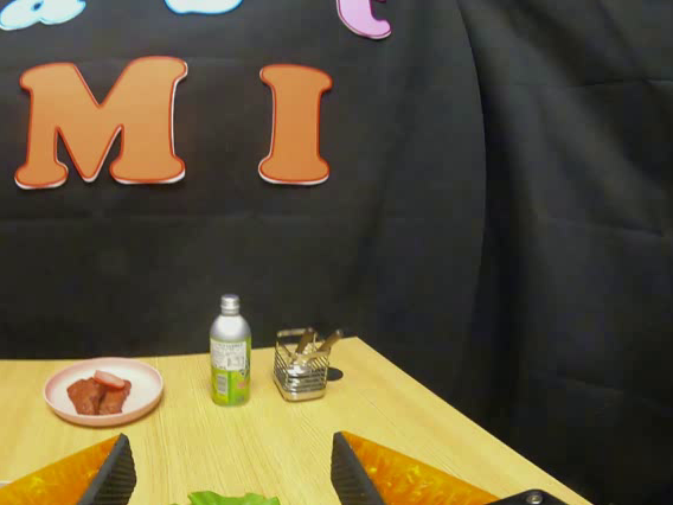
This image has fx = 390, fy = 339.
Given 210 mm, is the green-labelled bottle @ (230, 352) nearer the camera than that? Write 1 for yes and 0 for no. 0
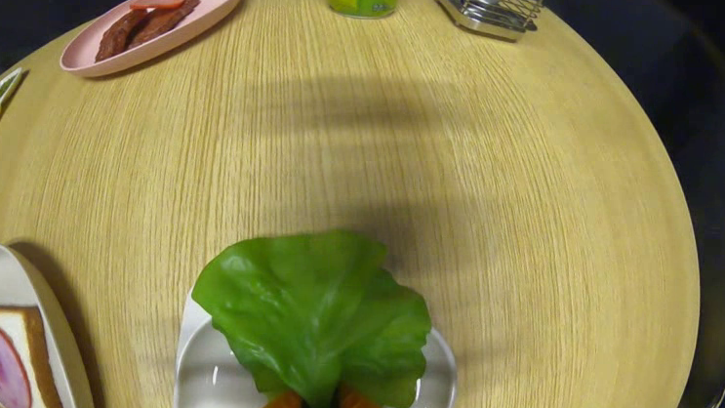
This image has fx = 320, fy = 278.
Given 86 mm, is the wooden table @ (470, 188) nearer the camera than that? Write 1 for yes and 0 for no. 0
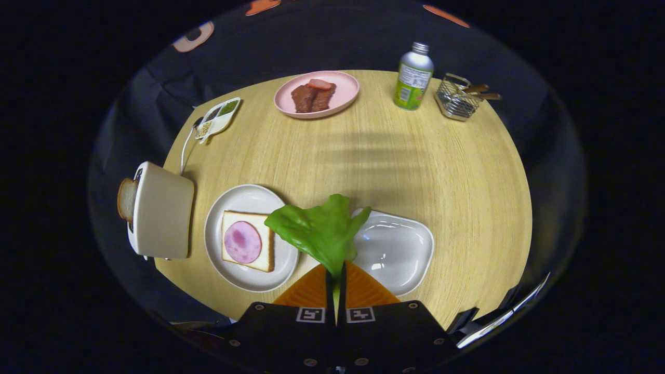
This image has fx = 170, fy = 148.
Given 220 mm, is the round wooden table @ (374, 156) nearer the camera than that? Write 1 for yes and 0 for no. 0
